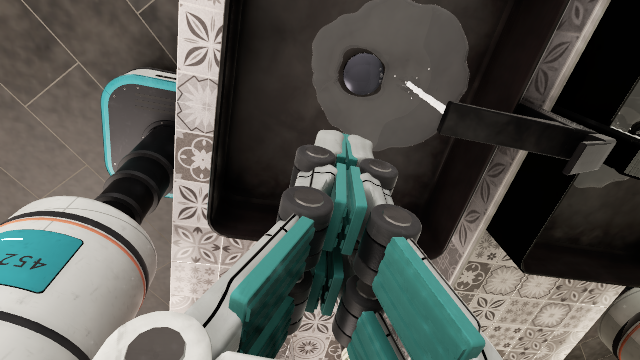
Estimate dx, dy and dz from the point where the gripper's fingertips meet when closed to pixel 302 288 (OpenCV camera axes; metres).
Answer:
(-0.011, 0.025, -0.047)

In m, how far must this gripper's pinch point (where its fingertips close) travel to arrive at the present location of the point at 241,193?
0.500

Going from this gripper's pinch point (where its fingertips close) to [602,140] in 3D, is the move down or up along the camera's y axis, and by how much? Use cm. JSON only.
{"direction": "up", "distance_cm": 5.1}

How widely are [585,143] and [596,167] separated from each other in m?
0.087

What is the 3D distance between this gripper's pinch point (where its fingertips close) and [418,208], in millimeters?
562

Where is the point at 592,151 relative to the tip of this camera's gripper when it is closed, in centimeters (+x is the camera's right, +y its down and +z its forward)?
(28.0, -3.7, 20.8)

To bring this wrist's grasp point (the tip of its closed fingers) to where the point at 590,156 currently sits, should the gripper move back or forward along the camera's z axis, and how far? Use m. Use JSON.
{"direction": "forward", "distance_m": 0.213}

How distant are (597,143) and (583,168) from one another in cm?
3.0

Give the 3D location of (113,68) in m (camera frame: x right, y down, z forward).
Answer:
(-0.784, -0.423, 1.289)

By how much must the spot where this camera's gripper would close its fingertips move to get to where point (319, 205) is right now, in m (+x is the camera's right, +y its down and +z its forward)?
(-0.006, 0.000, -0.057)

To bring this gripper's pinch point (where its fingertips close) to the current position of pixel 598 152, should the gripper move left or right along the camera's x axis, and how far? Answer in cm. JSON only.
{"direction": "right", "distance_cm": 29.7}

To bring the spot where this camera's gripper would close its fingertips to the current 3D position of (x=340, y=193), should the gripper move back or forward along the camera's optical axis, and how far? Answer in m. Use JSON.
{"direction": "back", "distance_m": 0.046}

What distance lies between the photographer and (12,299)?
1.476 feet

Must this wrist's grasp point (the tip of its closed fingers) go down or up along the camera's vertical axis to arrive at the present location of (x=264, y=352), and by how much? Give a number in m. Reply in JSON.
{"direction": "down", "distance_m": 0.036}

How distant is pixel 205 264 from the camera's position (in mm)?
735

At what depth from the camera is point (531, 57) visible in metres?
0.453

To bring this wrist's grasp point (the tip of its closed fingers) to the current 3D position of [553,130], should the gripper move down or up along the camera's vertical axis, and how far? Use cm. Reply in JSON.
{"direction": "up", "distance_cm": 6.5}

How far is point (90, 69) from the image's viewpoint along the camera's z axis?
50.56 inches

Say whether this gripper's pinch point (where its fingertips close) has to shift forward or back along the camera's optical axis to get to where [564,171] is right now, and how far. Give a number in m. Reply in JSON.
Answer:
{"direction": "forward", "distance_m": 0.206}

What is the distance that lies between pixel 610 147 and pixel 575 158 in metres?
0.085
